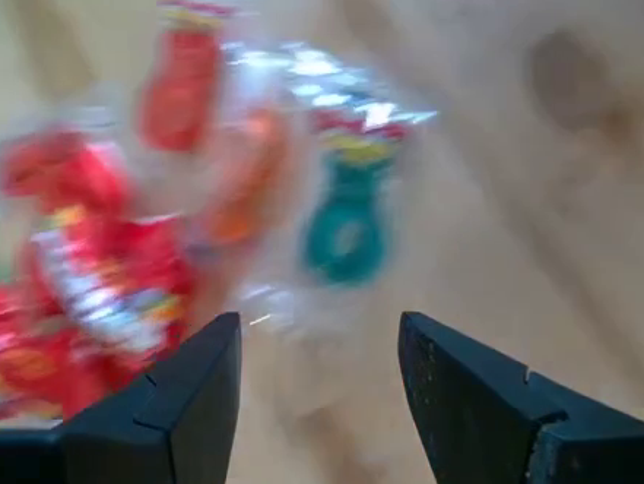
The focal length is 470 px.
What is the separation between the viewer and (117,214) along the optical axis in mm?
153

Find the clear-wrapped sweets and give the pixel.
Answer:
[349, 206]

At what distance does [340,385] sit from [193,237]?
6.8cm

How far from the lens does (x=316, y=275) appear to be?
14.3 centimetres

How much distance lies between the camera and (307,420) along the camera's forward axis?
0.464 ft

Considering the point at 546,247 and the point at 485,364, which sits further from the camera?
the point at 546,247

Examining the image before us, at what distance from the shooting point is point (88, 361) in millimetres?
148

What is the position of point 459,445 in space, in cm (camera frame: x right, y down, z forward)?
(2.3, 3.4, 7.9)

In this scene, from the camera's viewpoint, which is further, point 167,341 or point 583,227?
point 167,341

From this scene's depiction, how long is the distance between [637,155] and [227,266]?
0.377ft

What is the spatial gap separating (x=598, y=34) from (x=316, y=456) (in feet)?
0.45

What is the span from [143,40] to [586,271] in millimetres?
160

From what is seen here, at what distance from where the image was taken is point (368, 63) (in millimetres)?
141

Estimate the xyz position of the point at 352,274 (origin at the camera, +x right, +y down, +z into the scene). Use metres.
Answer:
(0.009, 0.009, 0.139)

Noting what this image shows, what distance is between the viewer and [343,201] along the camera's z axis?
0.462ft

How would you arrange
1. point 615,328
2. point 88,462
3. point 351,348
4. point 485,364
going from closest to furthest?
point 88,462 < point 485,364 < point 615,328 < point 351,348

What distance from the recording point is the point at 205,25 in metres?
0.16

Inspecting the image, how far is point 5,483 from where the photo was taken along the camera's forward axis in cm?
3.2
